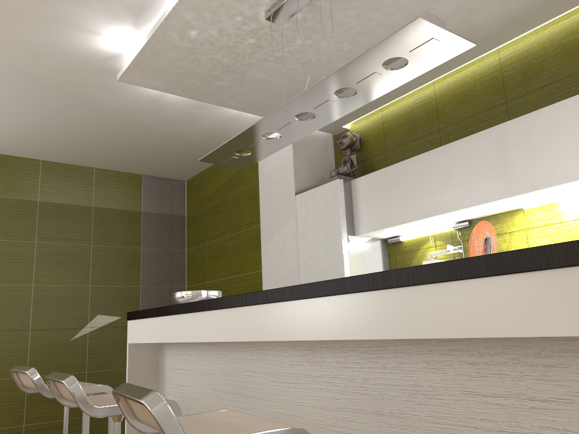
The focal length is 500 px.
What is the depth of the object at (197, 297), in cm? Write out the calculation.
Opposite edges: (172, 298), (222, 292)
Actual size ≈ 31.7 cm
Size in pixels = √((222 − 172)² + (298 − 292)²) = 50 px
Depth = focal length × actual size ÷ size in pixels = 500 × 31.7 ÷ 50 = 317.0 cm
